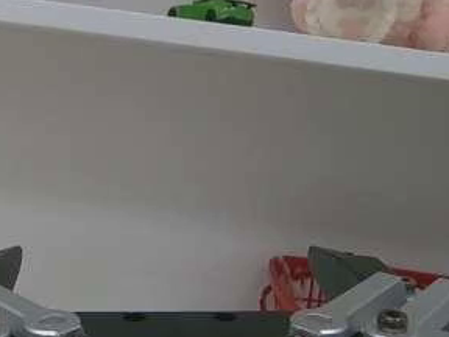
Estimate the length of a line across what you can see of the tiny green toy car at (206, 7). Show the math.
True span ~ 6.7 cm
Opposite edges: (177, 4), (255, 14)
Span in the image = sqrt((255 - 177)**2 + (14 - 4)**2) = 79 px
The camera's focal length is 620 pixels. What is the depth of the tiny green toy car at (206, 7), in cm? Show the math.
Depth = focal length * true span / span in the image = 620 * 6.7 / 79 = 52.6 cm
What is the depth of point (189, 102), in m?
0.68
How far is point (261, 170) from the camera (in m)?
0.69
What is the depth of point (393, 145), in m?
0.68
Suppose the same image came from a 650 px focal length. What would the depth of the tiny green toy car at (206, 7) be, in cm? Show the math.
Depth = focal length * true span / span in the image = 650 * 6.7 / 79 = 55.1 cm
